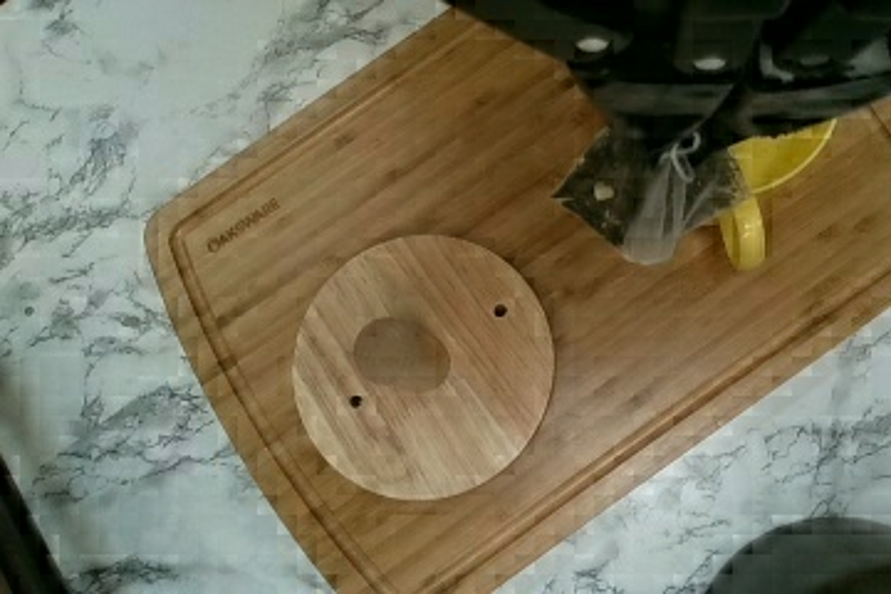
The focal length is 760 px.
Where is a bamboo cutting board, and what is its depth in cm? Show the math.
Position in the image: (372, 159)
Edges: (404, 43), (686, 446)
Apparent span = sqrt((686 - 404)**2 + (446 - 43)**2) = 492 px
Real span ~ 29.3 cm
Depth = focal length * real span / apparent span = 760 * 29.3 / 492 = 45.3 cm
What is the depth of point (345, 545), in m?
0.426
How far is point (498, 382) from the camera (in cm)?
40.4
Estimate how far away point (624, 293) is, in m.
0.431
